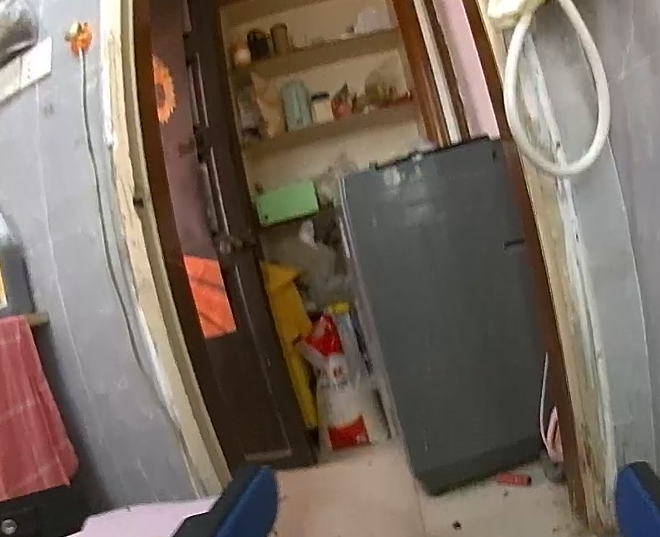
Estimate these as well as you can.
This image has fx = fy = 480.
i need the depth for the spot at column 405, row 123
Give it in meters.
Around 2.049 meters.
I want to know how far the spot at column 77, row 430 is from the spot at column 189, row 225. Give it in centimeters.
They're about 89.6 centimeters apart.
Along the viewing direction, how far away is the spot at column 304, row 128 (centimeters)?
It's 202.3 centimeters away.
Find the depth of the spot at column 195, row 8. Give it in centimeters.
Roughly 161.9 centimeters from the viewpoint.
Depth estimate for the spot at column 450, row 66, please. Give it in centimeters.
It's 175.8 centimeters away.
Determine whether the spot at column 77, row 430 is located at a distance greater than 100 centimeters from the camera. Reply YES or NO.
NO
